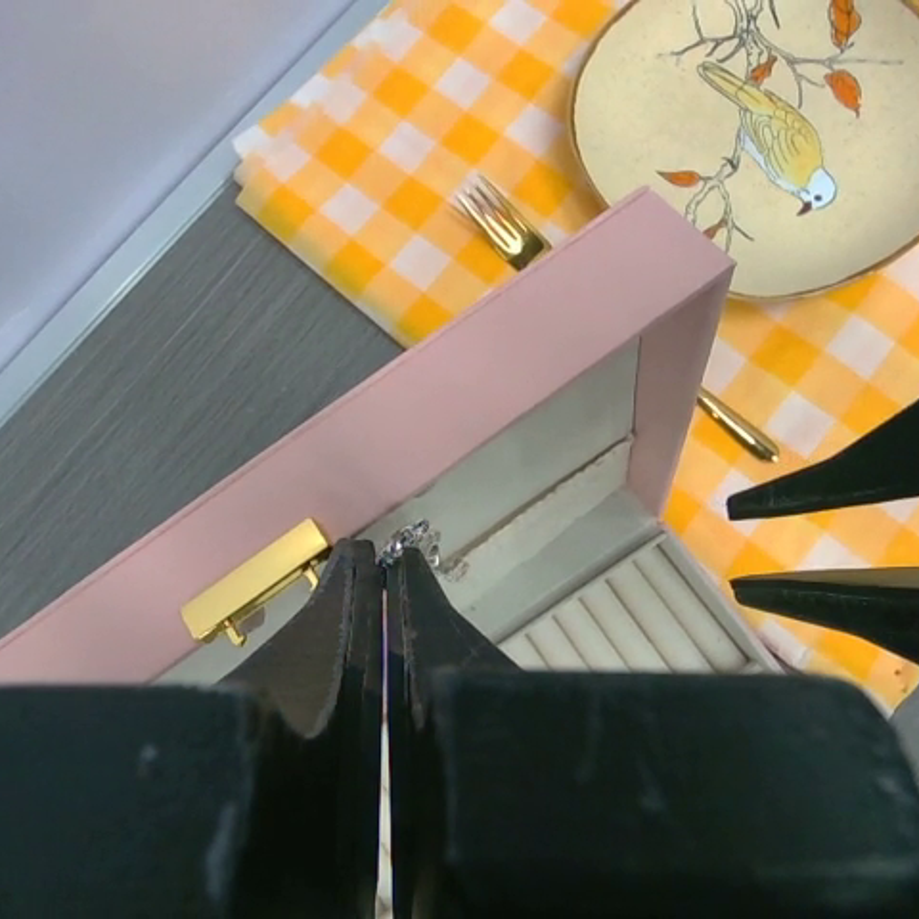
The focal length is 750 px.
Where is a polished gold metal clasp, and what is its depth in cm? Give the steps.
Location: (215, 613)
Edges: (193, 637), (329, 543)
Apparent span = sqrt((329 - 193)**2 + (637 - 543)**2) = 165 px
Actual span ~ 3.1 cm
Depth = focal length * actual span / apparent span = 750 * 3.1 / 165 = 14.1 cm
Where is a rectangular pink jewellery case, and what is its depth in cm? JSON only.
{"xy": [636, 276], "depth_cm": 15.2}
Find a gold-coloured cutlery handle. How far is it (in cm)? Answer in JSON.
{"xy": [730, 420], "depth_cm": 37.9}
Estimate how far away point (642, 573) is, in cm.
30.9
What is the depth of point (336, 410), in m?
0.155
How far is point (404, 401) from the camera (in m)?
0.153
